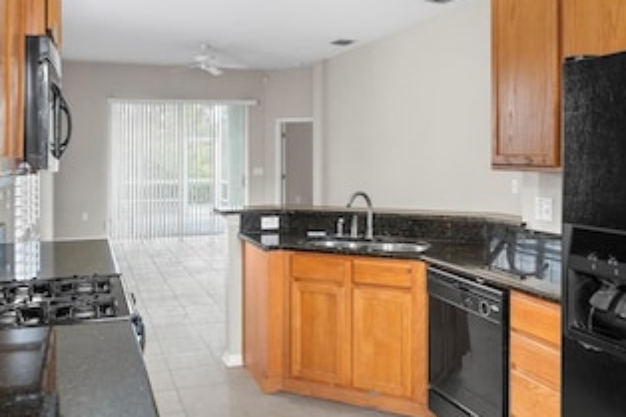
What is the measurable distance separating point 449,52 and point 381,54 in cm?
153

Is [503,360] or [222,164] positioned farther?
[222,164]

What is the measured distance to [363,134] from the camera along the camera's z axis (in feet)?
28.3

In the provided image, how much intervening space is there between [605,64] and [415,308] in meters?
1.90

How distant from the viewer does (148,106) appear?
10103 mm

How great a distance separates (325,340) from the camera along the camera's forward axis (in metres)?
3.86

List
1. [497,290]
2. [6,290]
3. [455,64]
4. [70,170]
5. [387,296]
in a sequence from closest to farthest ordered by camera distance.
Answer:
[6,290] → [497,290] → [387,296] → [455,64] → [70,170]

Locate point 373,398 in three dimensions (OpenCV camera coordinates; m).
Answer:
(0.34, 1.07, 3.75)

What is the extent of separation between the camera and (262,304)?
406 centimetres

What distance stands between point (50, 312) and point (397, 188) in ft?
19.6

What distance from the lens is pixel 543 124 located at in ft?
9.20

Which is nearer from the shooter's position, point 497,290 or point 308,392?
point 497,290

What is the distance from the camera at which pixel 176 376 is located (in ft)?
13.9

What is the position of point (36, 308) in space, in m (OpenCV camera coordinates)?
(-0.93, 0.33, 2.15)

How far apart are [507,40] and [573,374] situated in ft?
5.15

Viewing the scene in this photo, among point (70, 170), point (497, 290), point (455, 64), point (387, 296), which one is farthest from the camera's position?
point (70, 170)

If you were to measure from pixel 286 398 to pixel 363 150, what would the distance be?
515 centimetres

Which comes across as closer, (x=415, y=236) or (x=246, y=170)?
(x=415, y=236)

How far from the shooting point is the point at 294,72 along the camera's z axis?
1058cm

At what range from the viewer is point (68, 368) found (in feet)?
5.30

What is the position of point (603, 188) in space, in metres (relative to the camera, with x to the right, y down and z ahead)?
(0.86, -0.06, 1.98)

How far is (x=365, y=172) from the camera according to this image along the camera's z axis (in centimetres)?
858

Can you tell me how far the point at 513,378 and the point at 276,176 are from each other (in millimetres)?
8061
